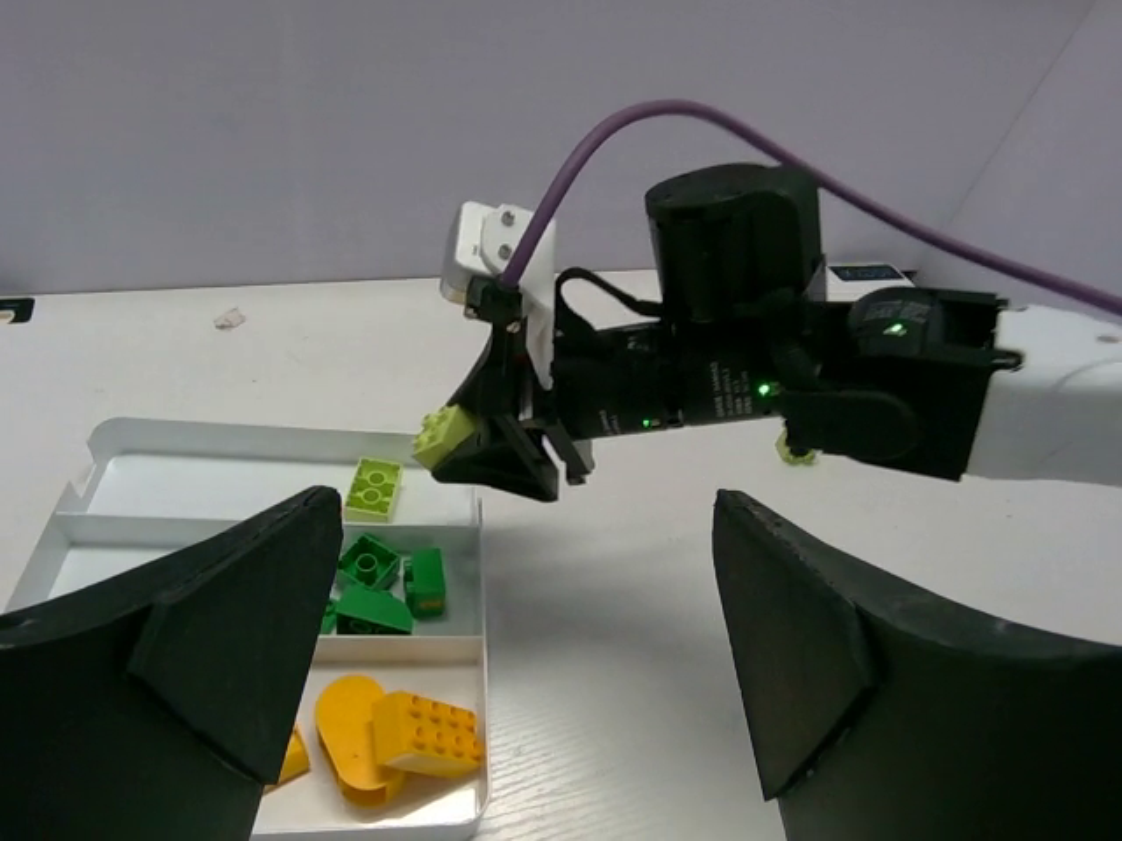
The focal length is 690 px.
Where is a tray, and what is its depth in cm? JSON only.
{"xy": [165, 486], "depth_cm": 48.0}
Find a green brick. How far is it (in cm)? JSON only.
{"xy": [426, 561], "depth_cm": 44.3}
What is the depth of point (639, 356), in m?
0.335
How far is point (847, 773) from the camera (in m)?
0.081
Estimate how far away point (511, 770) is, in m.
0.395
